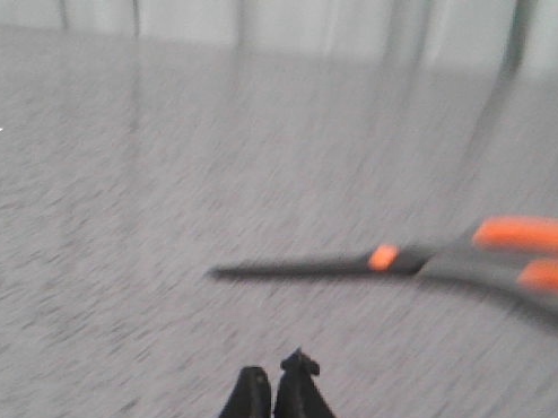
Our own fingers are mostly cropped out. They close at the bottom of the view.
Prompt: Report fingertip-to-scissors at (549, 262) range.
Response: 21.1cm

